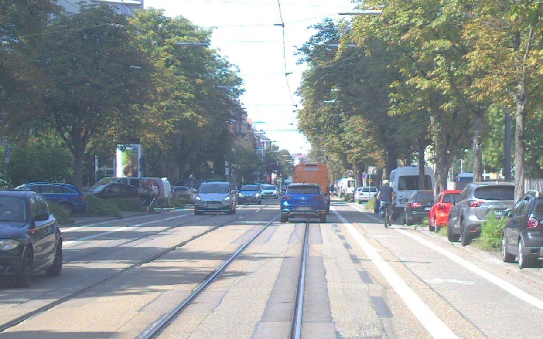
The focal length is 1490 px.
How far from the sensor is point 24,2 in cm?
5163

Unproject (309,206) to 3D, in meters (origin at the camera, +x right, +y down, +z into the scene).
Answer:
(1.47, 1.39, 57.14)

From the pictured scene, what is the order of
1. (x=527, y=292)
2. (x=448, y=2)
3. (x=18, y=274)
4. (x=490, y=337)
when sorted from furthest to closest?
1. (x=448, y=2)
2. (x=527, y=292)
3. (x=18, y=274)
4. (x=490, y=337)

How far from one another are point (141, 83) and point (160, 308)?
60.5 metres

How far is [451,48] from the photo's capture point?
42.6 m

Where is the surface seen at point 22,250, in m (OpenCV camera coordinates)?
(-3.62, 1.17, 21.82)

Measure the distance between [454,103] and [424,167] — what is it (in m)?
16.6

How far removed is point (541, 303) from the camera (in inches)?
832

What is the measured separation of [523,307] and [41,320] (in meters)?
6.64

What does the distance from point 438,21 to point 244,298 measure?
81.2 ft

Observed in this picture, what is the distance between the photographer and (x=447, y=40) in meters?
44.2

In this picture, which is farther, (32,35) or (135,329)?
(32,35)

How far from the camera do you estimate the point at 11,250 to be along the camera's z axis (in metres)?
21.6

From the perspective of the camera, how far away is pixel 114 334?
15415mm

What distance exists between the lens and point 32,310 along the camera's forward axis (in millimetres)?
18447

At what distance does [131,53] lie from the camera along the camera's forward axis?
77.1 m

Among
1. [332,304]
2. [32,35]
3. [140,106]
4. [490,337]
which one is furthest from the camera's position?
[140,106]

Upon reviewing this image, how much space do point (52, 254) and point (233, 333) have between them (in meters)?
7.43

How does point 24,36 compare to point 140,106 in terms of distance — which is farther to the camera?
point 140,106

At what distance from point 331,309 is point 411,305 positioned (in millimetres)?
1367

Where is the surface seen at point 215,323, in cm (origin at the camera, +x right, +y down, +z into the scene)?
(-63, 172, 1685)

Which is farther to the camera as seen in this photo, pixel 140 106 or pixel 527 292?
pixel 140 106

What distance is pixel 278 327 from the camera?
53.8 ft
